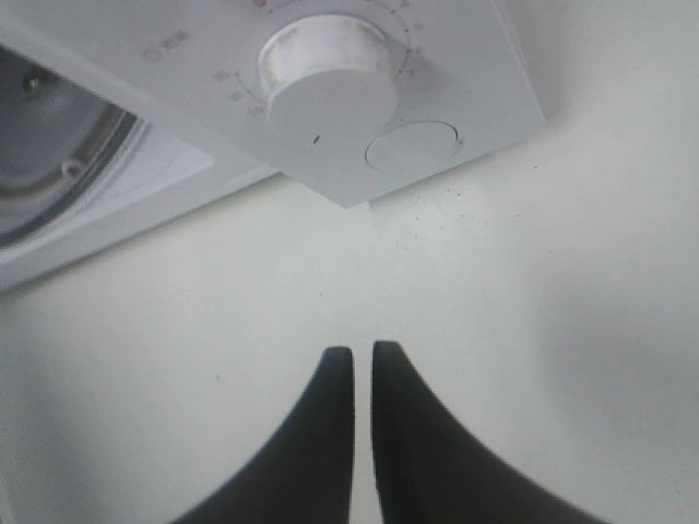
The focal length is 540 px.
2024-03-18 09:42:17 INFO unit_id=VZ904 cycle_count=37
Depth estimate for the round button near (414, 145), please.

20.6 cm

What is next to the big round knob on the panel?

A flat circular button outlined by a thin ring is next to the knob.

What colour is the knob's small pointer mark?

Red or orange

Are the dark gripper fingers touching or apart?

Slightly apart

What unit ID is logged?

The logged unit ID is VZ904.

